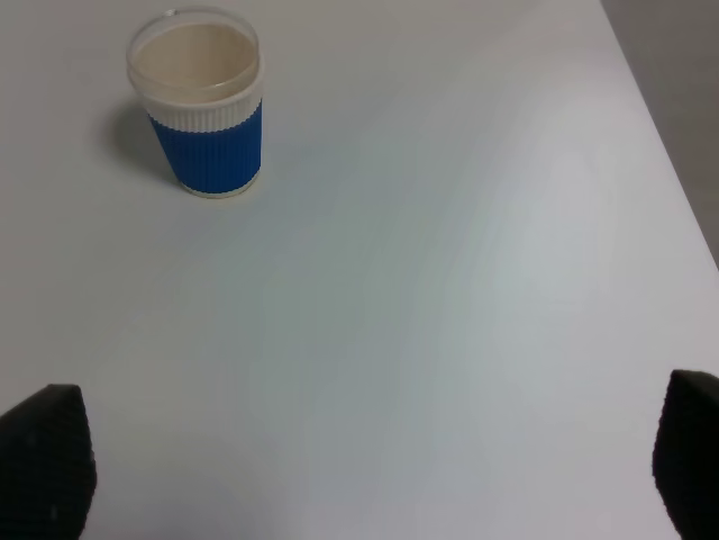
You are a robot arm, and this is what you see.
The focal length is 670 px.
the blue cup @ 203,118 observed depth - 39.7 centimeters
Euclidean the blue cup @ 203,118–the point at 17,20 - 28.0 centimeters
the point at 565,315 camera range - 42.7 centimeters
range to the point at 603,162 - 50.9 centimeters
